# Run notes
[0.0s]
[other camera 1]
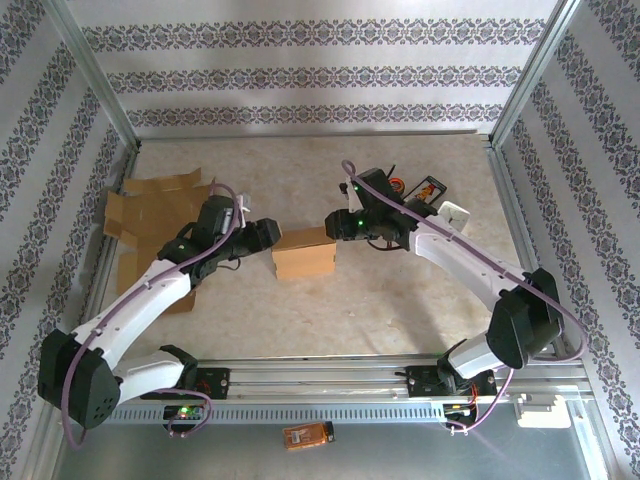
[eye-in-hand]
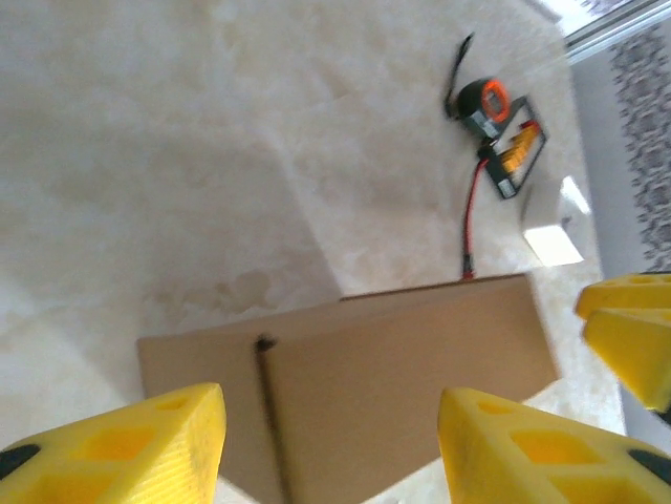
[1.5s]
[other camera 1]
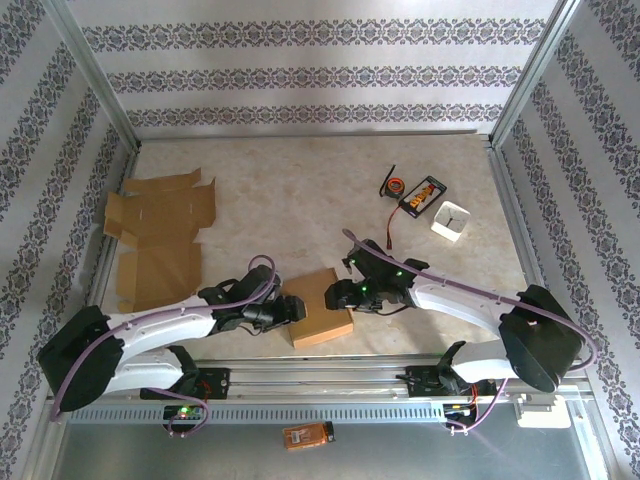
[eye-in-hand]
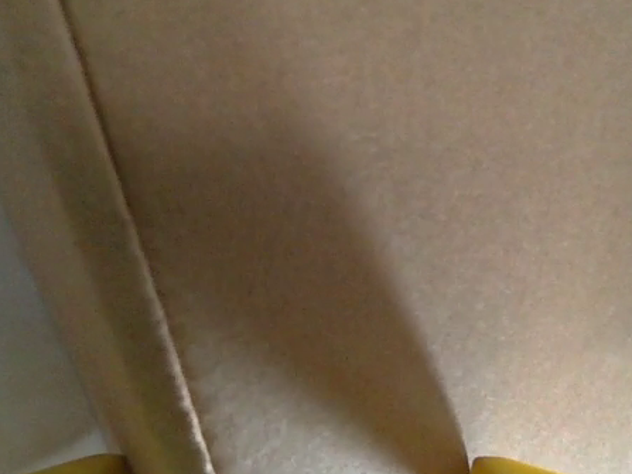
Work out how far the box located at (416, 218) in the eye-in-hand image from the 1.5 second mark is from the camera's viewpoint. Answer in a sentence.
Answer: The depth of the box located at (416, 218) in the eye-in-hand image from the 1.5 second mark is 7.9 centimeters.
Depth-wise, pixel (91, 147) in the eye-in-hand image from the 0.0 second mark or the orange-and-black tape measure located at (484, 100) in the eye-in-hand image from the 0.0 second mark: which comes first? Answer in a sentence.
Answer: Of the orange-and-black tape measure located at (484, 100) in the eye-in-hand image from the 0.0 second mark and pixel (91, 147) in the eye-in-hand image from the 0.0 second mark, the one nearer the lens is pixel (91, 147) in the eye-in-hand image from the 0.0 second mark.
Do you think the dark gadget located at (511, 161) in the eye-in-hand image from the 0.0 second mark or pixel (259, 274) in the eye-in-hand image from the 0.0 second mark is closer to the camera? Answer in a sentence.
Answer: In the comparison between the dark gadget located at (511, 161) in the eye-in-hand image from the 0.0 second mark and pixel (259, 274) in the eye-in-hand image from the 0.0 second mark, the closer to the camera is pixel (259, 274) in the eye-in-hand image from the 0.0 second mark.
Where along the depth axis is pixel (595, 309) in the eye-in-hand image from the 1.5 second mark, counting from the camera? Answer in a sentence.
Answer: Pixel (595, 309) in the eye-in-hand image from the 1.5 second mark appears at a camera distance of 11.4 centimeters.
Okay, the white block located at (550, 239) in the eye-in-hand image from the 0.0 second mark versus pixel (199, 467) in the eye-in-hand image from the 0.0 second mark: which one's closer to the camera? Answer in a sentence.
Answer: Checking the white block located at (550, 239) in the eye-in-hand image from the 0.0 second mark against pixel (199, 467) in the eye-in-hand image from the 0.0 second mark, the one with less depth is pixel (199, 467) in the eye-in-hand image from the 0.0 second mark.
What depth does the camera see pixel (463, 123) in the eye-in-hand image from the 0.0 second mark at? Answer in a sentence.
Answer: Looking through the camera, pixel (463, 123) in the eye-in-hand image from the 0.0 second mark is about 44.4 centimeters away.
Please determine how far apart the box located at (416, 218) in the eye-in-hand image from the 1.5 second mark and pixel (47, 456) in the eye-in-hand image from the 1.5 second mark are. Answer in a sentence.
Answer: The real-world distance between the box located at (416, 218) in the eye-in-hand image from the 1.5 second mark and pixel (47, 456) in the eye-in-hand image from the 1.5 second mark is approximately 7.8 centimeters.
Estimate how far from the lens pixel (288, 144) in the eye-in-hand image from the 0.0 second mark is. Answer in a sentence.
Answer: The z-distance from the camera to pixel (288, 144) in the eye-in-hand image from the 0.0 second mark is 31.4 centimeters.
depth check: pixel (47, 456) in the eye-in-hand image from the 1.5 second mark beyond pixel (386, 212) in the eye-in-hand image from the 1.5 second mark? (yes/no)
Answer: yes
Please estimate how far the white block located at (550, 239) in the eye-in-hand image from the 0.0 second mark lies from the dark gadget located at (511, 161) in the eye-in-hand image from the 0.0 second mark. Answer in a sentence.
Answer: The distance of the white block located at (550, 239) in the eye-in-hand image from the 0.0 second mark from the dark gadget located at (511, 161) in the eye-in-hand image from the 0.0 second mark is about 10.8 centimeters.
